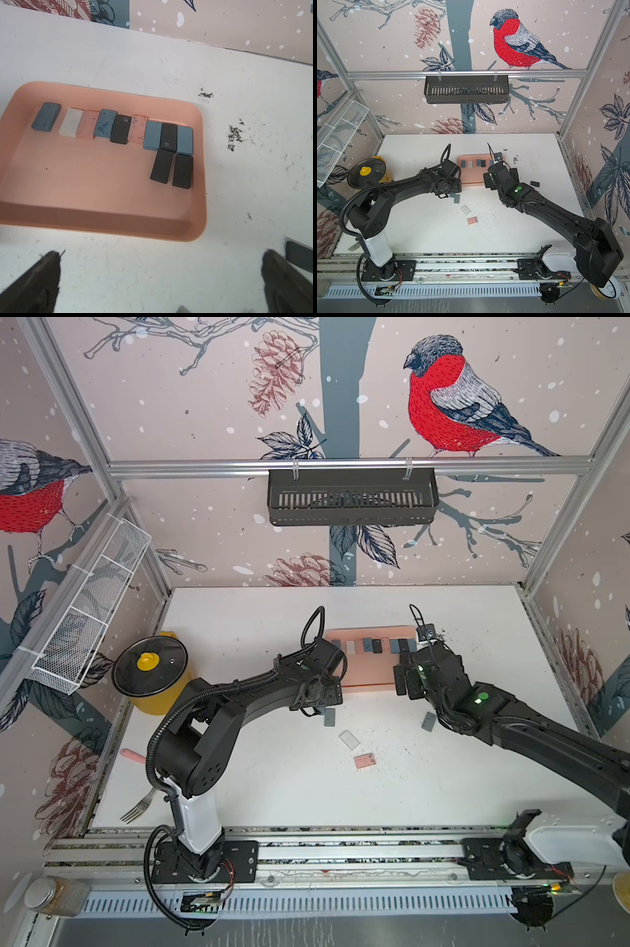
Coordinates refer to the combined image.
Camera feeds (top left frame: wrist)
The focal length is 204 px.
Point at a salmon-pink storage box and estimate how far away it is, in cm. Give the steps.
Position in the image: (78, 180)
Edge pixels: (81, 231), (94, 89)
Apparent size = √((94 − 81)² + (231 − 89)²) = 143 px
Real size ≈ 18.7 cm
Depth = focal length × real size ÷ apparent size = 204 × 18.7 ÷ 143 = 26.7 cm
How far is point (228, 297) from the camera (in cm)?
23.8
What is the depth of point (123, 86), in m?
0.367
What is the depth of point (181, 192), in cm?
28.7
